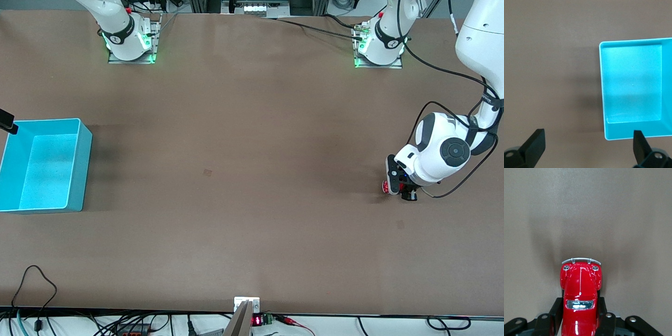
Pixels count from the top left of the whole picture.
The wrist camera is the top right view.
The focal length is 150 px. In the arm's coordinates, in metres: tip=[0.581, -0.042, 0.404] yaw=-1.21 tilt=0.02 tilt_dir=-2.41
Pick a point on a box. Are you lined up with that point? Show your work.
Box: at (670, 86)
Going straight down, the gripper lands at: (595, 80)
Offset right in the image ≈ 0.254 m
Offset up in the image ≈ -0.017 m
Image right, in the arm's axes = (cos(yaw), sin(yaw)) = (cos(-1.21), sin(-1.21)) = (0.353, -0.936)
Image up, in the arm's axes = (-sin(yaw), cos(yaw)) = (0.936, 0.353)
Move = offset right · image right + offset up · image up = 0.254 · (0.353, -0.936) + (-0.017) · (0.936, 0.353) = (0.074, -0.244) m
New position = tip + move = (0.581, -0.042) + (0.074, -0.244) = (0.655, -0.286) m
Distance to move = √(0.074² + (-0.244)²) = 0.255 m
Lined up (within 0.02 m)? 0.255 ≥ 0.02, so no
